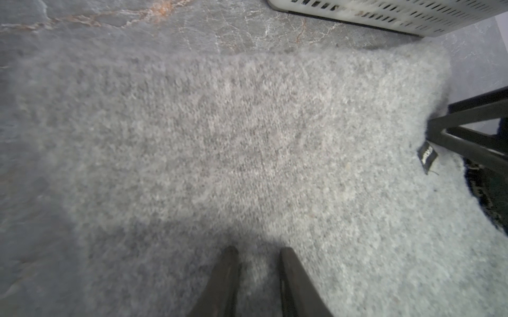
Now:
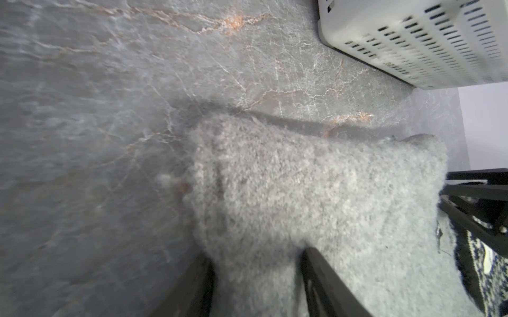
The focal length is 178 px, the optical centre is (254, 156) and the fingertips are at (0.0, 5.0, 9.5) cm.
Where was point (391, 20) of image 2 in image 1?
out of view
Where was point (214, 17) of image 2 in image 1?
[138, 8]
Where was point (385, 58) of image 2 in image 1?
[352, 6]
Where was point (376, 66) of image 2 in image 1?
[349, 20]
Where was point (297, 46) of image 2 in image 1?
[242, 15]
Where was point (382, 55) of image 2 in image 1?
[346, 4]
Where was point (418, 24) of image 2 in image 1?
out of view
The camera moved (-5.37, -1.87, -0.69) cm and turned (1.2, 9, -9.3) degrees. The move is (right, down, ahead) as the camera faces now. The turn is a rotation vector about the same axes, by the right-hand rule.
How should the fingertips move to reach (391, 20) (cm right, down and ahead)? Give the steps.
Same point in image 1: out of view, so can't triangulate
Depth ≈ 13.3 cm
Right of the camera ≈ 10.2 cm
Down from the camera ≈ -9.6 cm
From the fingertips = (right, down, depth) - fingertips = (10.2, -9.6, 13.3) - (0.0, 5.0, 9.5) = (10.2, -14.6, 3.8) cm
Would the fingertips close on that exact spot? no
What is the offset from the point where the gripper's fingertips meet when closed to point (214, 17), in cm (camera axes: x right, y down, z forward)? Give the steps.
Same point in image 1: (138, 8)
Lens distortion: small
With the camera's turn undone = (138, 8) rotated by (-1.2, -9, 9.3) degrees = (126, -23)
Shift in x = 126 - 214 = -88 px
Pixels from centre = 126 - 254 = -128 px
Depth = (focal length * move right - pixels from centre * move ahead) / shift = (178 * (-5.37) - (-128) * (-0.69)) / (-88) = (-955.86 - 88.32) / (-88) = -1044.18 / (-88) = 11.9 cm
Right of the camera ≈ -2.7 cm
Down from the camera ≈ -8.8 cm
From the fingertips = (right, down, depth) - fingertips = (-2.7, -8.8, 11.9) - (0.0, 5.0, 9.5) = (-2.7, -13.8, 2.4) cm
Would the fingertips close on that exact spot? no
